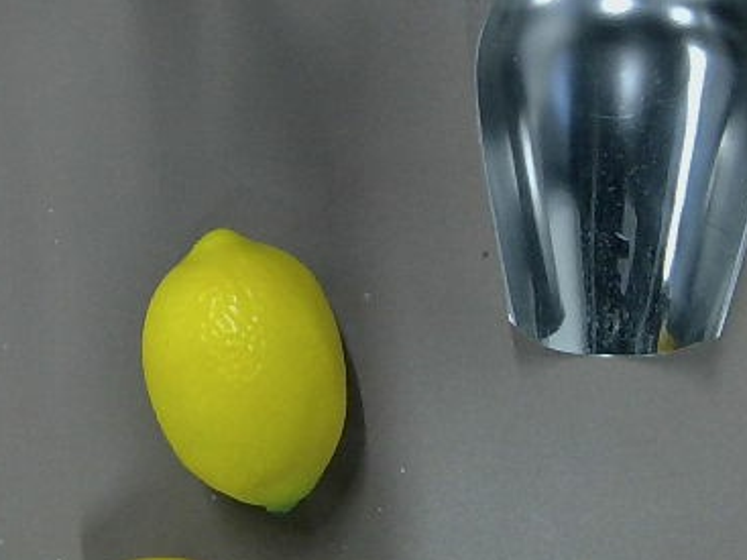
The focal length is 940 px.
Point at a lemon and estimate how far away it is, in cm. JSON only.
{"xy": [245, 363], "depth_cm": 28.7}
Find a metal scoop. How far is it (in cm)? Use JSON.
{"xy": [634, 41], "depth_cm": 29.7}
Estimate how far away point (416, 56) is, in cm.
34.9
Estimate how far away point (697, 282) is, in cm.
31.2
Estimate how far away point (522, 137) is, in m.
0.311
